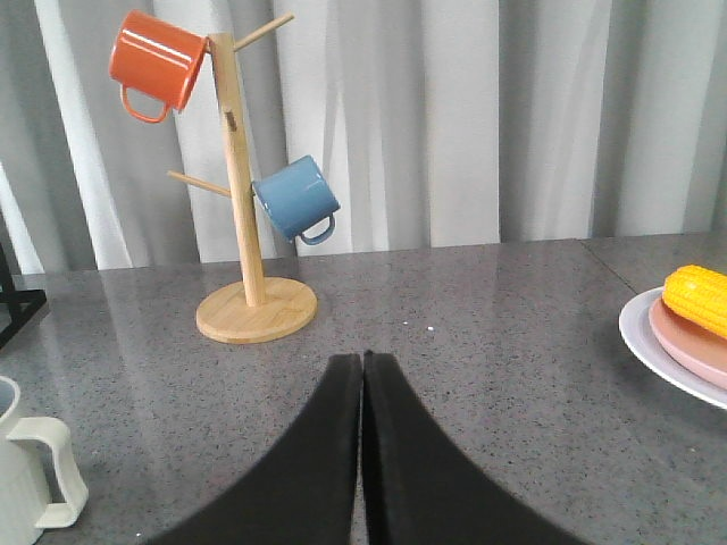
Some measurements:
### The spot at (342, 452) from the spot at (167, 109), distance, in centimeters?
51 centimeters.

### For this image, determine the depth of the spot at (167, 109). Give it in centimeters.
53 centimeters.

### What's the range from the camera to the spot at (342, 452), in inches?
3 inches.

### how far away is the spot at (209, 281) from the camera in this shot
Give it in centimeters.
71 centimeters.

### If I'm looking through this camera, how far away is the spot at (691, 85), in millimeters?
694 millimeters.

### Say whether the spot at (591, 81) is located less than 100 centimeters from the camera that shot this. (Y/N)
Y.

